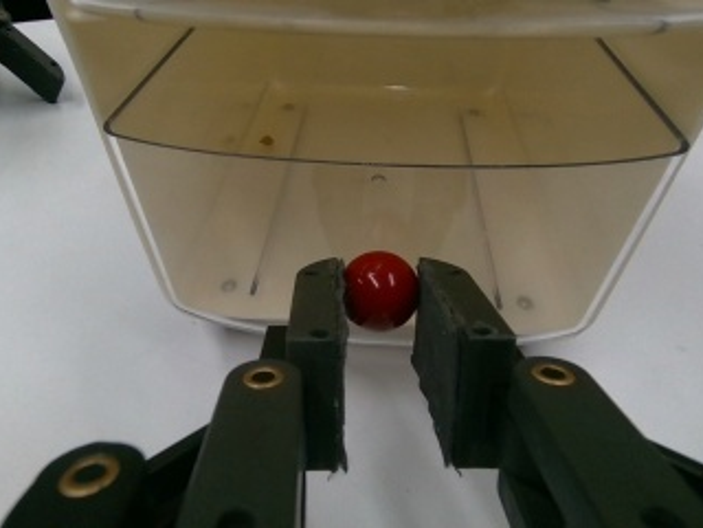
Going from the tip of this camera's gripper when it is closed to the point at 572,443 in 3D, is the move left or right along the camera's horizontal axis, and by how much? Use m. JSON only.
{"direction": "right", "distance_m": 0.020}

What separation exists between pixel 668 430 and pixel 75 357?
0.606 feet

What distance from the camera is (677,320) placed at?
0.559ft

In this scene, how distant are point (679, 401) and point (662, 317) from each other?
34 mm

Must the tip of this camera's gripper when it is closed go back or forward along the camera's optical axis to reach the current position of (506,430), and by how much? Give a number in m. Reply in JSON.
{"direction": "back", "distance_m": 0.037}

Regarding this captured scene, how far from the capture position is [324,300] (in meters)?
0.09

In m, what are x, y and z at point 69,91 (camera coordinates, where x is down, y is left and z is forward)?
(-0.107, 0.175, 0.289)

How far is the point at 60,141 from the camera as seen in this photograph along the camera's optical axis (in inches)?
9.75

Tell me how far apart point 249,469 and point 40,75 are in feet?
1.00

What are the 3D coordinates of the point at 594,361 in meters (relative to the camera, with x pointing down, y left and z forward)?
(0.032, -0.079, 0.158)

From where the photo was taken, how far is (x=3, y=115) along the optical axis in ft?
0.88

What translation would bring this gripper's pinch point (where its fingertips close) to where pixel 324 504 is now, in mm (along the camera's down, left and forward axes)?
(56, 13, 11)

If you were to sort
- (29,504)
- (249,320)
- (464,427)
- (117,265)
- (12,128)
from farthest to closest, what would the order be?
(12,128), (117,265), (249,320), (464,427), (29,504)

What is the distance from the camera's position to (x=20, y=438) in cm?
13.4

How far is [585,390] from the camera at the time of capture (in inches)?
2.58

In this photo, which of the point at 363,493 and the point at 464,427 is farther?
the point at 363,493

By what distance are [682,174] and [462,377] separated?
0.22 m

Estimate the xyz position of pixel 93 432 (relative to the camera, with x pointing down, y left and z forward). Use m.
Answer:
(0.049, 0.075, 0.136)

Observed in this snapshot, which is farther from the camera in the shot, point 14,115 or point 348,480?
point 14,115

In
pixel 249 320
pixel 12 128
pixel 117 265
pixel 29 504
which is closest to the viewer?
pixel 29 504

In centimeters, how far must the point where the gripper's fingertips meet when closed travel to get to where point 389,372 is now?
4.9

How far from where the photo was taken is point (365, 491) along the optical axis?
0.13 meters

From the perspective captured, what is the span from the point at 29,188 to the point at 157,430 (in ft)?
0.49

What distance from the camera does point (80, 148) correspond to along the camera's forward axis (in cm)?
24.4

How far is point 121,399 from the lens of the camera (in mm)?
144

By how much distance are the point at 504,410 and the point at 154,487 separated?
52 millimetres

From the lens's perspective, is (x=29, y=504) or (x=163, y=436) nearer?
(x=29, y=504)
